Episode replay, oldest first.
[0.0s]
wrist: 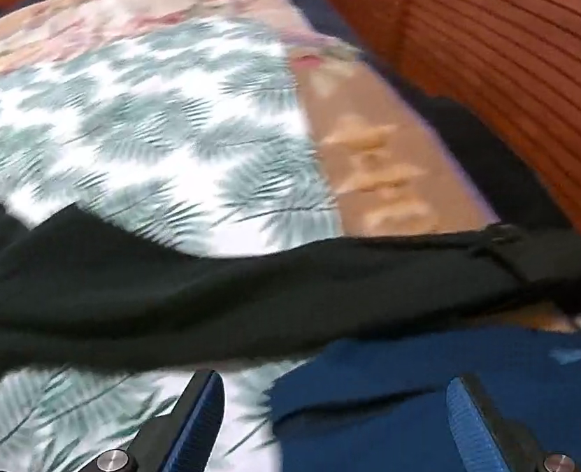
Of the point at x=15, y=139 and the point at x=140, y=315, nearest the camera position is the point at x=140, y=315.
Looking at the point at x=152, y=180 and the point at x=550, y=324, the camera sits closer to the point at x=550, y=324.
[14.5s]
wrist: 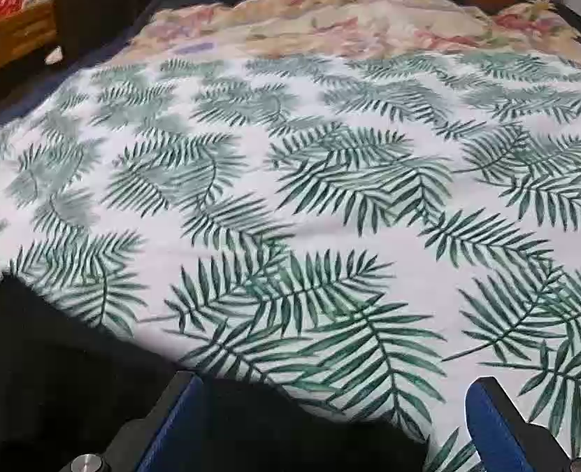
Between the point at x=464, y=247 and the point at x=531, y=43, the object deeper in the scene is the point at x=531, y=43.
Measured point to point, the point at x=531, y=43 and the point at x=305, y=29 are 59.8 centimeters apart.
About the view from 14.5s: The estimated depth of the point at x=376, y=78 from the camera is 66.1 centimeters.
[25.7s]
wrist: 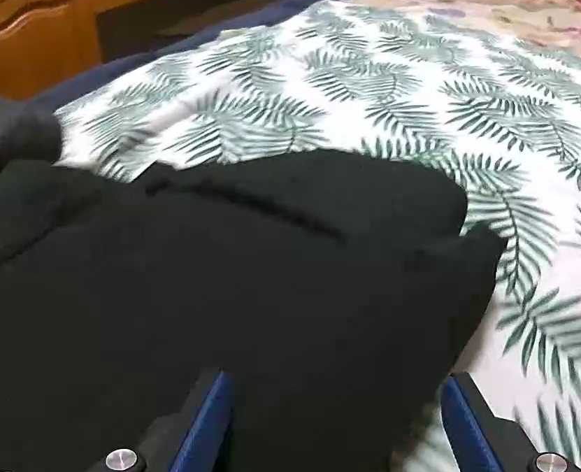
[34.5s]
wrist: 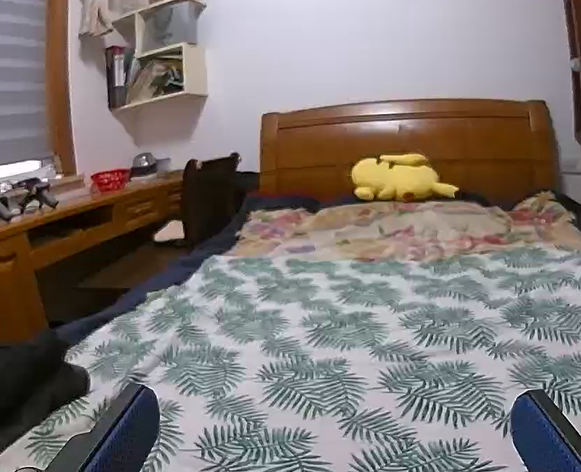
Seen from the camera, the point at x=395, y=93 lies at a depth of 204.3 centimeters.
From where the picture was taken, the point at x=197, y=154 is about 245.6 centimeters away.
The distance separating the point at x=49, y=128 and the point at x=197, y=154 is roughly 88.4 centimeters.
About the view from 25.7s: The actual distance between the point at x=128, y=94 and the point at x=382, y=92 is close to 34.9 centimeters.
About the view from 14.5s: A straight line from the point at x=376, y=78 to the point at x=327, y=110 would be 16.5 centimeters long.
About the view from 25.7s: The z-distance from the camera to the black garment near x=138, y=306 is 14.7 centimeters.
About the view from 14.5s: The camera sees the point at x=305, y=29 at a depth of 109.6 centimeters.
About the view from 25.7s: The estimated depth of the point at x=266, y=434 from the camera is 11.9 centimeters.
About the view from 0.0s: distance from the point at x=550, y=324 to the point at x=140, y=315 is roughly 29.5 centimeters
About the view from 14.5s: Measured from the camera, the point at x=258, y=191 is 40.1 centimeters away.
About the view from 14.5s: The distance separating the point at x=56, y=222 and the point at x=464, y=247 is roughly 39.9 centimeters.
